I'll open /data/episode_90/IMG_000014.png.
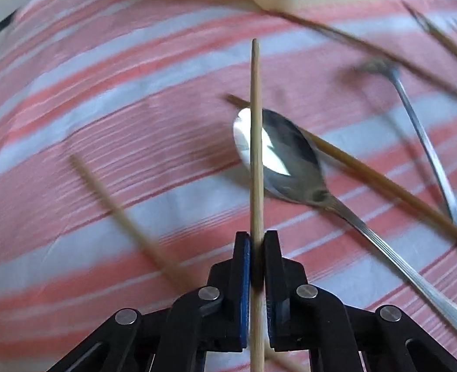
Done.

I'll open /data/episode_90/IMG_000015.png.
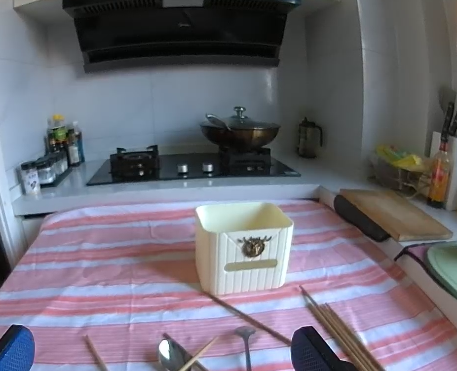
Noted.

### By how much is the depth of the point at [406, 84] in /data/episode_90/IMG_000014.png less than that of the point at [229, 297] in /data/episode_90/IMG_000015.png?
0.334 m

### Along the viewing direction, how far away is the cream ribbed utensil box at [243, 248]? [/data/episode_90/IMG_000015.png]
0.496 m

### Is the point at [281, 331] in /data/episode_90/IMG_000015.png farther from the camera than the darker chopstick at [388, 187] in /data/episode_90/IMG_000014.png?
yes

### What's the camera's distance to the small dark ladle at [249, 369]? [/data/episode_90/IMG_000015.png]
0.354 m

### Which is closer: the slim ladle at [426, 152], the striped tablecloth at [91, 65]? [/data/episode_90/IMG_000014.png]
the slim ladle

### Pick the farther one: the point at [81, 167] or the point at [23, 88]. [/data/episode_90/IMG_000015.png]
the point at [81, 167]

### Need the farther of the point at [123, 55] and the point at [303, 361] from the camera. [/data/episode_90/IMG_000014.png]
the point at [123, 55]

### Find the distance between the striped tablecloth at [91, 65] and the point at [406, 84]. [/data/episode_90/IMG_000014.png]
0.297 m

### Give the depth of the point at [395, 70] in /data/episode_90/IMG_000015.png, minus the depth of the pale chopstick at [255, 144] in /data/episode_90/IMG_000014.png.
0.920 m

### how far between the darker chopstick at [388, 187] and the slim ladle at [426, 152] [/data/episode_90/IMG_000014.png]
0.049 m

